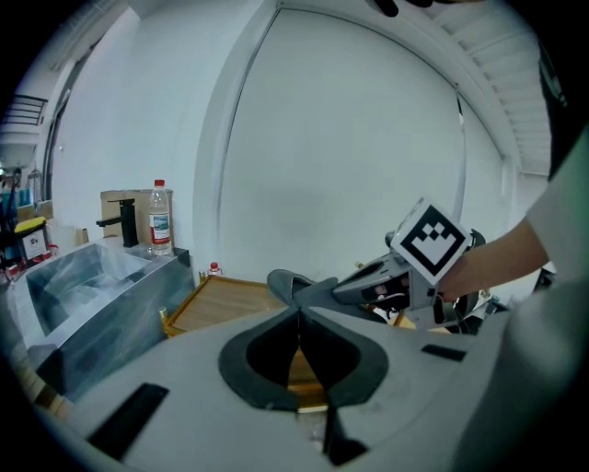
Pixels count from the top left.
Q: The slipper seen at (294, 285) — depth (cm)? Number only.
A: 27.5
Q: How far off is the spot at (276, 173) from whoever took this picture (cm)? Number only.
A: 57.6
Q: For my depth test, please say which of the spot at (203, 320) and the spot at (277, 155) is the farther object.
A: spot at (277, 155)
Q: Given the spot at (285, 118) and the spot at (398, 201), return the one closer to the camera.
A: spot at (285, 118)
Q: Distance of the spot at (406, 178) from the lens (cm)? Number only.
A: 66.5
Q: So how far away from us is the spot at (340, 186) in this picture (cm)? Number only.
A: 62.9
